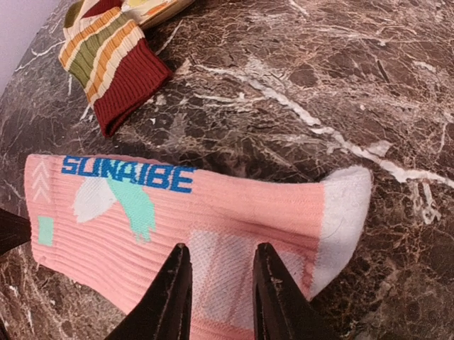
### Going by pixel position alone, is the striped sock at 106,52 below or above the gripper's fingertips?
above

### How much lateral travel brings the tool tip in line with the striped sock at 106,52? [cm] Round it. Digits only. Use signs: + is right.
-9

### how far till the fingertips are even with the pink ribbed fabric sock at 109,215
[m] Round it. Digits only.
0.04

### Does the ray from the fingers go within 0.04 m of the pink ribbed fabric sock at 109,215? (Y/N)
N

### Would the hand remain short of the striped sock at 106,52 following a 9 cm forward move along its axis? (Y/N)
Y

